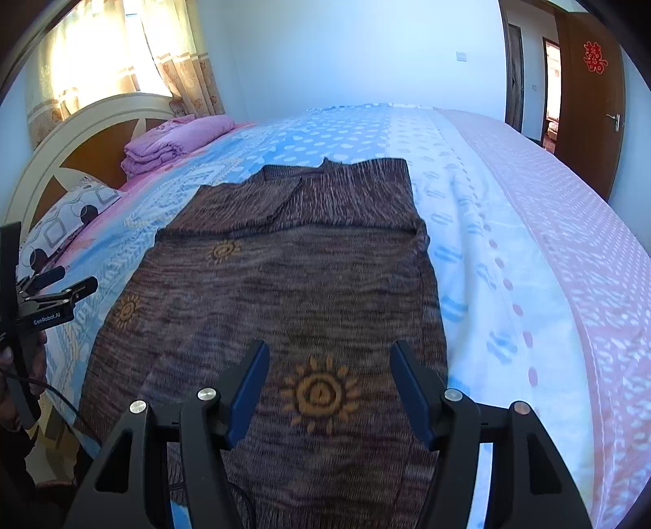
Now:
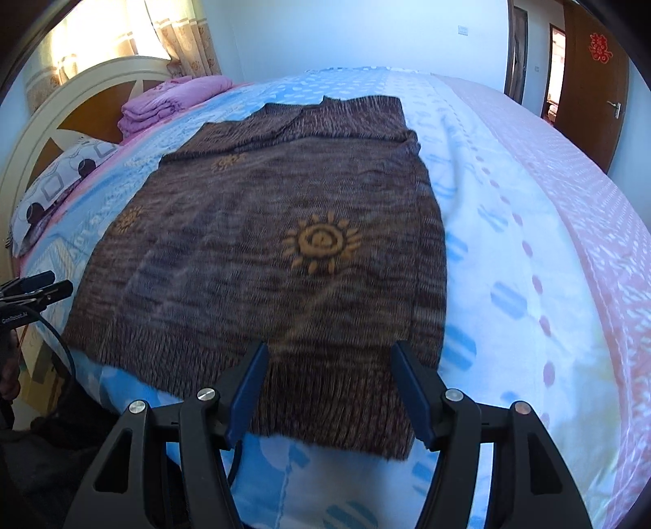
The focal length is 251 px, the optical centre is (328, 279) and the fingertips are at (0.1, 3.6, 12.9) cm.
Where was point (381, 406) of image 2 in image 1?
out of view
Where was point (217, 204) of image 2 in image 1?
[212, 328]
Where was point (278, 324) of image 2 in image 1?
[281, 475]
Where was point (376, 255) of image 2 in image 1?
[374, 419]
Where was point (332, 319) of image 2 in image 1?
[329, 481]
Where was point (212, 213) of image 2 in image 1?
[208, 339]
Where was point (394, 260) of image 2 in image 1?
[391, 419]
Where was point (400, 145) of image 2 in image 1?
[407, 242]
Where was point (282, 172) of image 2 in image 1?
[279, 285]
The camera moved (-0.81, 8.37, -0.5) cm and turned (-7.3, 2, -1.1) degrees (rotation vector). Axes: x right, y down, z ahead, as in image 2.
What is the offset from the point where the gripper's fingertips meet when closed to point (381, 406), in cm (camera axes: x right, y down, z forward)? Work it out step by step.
In image 1: out of view, so can't triangulate
Estimated depth ≈ 10.7 cm
Right of the camera ≈ 2.6 cm
Down from the camera ≈ 6.0 cm
From the fingertips = (right, down, depth) - fingertips = (2.6, 6.0, 10.7) - (0.1, 3.6, 12.9) = (2.5, 2.4, -2.2) cm
Is that point where the fingertips would close? maybe
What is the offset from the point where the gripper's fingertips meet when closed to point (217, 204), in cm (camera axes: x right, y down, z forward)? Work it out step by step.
In image 1: (212, 328)
Lens distortion: too large to triangulate
Estimated depth ≈ 20.7 cm
Right of the camera ≈ -10.2 cm
Down from the camera ≈ -6.9 cm
From the fingertips = (right, down, depth) - fingertips = (-10.2, -6.9, 20.7) - (0.1, 3.6, 12.9) = (-10.3, -10.5, 7.8) cm
Is that point where the fingertips would close? no
